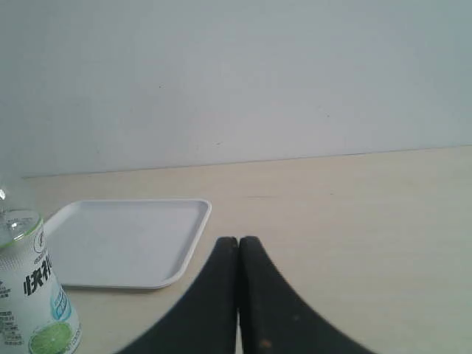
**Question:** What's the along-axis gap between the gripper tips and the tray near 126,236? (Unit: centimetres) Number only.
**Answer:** 35.1

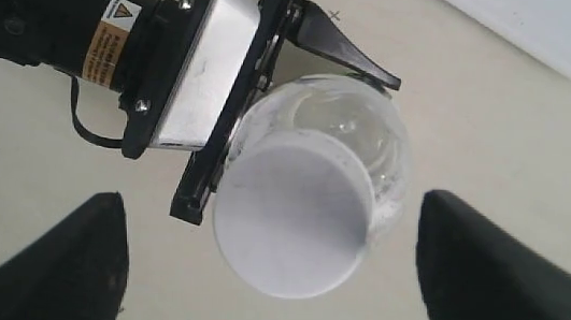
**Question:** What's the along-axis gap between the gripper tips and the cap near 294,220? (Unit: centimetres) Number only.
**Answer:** 0.6

